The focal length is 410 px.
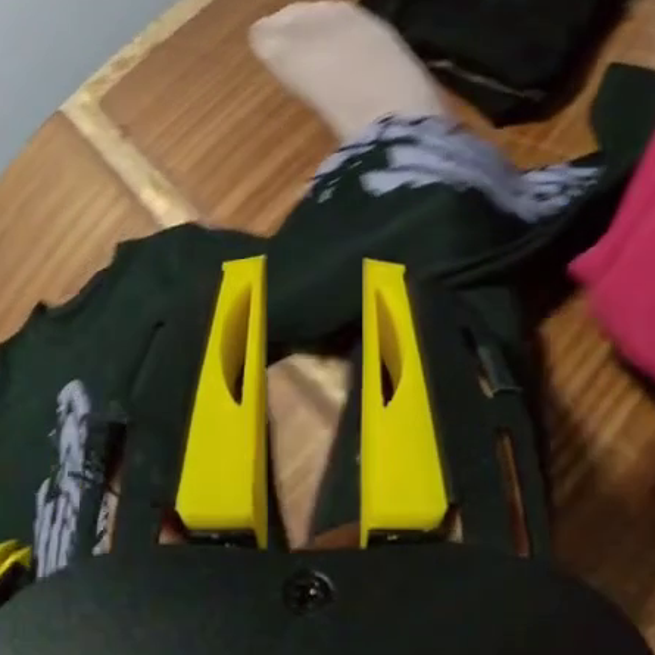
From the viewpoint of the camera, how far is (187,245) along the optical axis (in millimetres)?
482

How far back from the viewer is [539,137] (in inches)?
13.42

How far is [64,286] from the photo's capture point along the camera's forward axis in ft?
2.018

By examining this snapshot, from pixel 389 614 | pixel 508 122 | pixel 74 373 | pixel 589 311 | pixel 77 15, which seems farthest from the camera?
pixel 77 15

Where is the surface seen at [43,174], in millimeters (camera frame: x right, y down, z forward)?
(-796, -407, 928)

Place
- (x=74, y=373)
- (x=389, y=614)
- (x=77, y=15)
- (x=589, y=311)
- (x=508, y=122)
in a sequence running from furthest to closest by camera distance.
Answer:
(x=77, y=15) > (x=74, y=373) > (x=508, y=122) > (x=589, y=311) > (x=389, y=614)

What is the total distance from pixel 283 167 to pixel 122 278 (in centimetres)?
26.9

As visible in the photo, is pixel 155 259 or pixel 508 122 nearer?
pixel 508 122

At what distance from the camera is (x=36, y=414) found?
0.515 meters

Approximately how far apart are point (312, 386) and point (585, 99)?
39.2cm

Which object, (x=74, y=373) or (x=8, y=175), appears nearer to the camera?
(x=74, y=373)

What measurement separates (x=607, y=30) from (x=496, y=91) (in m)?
0.201

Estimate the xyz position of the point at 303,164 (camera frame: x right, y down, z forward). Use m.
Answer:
(-0.028, -0.196, 0.469)

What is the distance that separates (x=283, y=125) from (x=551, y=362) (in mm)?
452

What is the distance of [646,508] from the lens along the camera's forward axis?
20.5cm

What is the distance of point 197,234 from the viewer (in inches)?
18.89

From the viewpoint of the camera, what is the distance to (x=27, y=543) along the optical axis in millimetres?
432

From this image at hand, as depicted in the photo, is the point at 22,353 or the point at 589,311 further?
the point at 22,353

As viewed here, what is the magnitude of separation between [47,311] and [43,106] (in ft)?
3.617

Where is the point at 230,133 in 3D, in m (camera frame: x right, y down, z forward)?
(-0.149, -0.294, 0.569)

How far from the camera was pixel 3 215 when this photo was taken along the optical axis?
97.3 centimetres

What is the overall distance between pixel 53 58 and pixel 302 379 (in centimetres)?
151.8

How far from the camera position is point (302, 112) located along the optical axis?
0.512 meters
